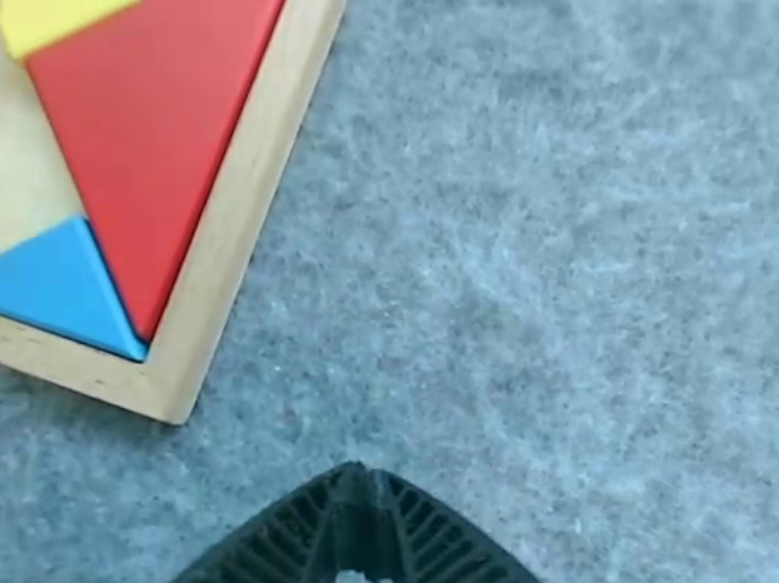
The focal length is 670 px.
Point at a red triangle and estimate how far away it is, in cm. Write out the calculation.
Location: (143, 92)
Edges: (44, 102), (215, 170)
Apparent size = √((215 - 44)² + (170 - 102)²) = 184 px
Physical size ≈ 4.0 cm
Depth = focal length · physical size / apparent size = 670 · 4.0 / 184 = 14.6 cm
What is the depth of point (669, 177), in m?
0.141
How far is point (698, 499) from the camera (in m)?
0.132
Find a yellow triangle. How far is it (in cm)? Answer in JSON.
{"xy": [33, 25], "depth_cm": 14.4}
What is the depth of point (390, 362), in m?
0.139
